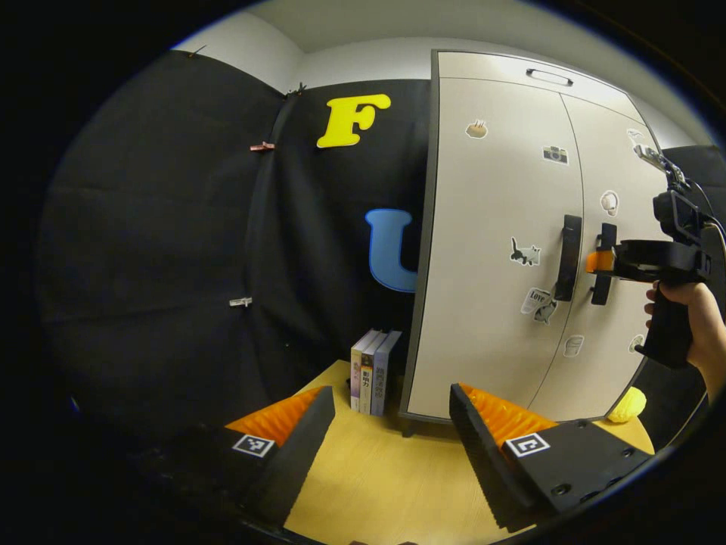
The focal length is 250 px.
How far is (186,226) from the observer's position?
0.614 meters

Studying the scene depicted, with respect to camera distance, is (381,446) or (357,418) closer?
(381,446)

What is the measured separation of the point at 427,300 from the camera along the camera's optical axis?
0.382 metres

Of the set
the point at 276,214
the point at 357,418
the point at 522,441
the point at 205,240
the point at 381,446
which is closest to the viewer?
the point at 522,441

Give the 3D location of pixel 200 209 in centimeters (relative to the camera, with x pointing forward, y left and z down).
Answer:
(64.7, 54.8, -23.5)

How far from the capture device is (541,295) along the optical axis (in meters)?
0.304

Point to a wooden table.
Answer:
(378, 484)

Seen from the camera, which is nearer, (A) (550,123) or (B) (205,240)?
(A) (550,123)

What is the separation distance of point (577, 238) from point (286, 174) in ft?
3.035

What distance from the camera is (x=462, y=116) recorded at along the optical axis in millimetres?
314

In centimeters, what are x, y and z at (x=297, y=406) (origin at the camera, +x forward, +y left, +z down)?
(11.2, 3.9, 8.3)

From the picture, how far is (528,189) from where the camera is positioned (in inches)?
11.53

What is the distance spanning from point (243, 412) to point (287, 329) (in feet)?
1.687

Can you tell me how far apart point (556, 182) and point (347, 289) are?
0.732 metres

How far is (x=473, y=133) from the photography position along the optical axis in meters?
0.313

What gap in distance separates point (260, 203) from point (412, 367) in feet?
2.732

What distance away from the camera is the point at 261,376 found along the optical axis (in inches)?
37.51

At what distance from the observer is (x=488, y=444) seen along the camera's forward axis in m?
0.065
